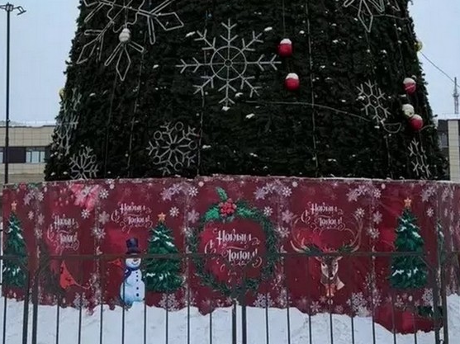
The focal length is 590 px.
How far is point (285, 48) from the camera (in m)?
8.94
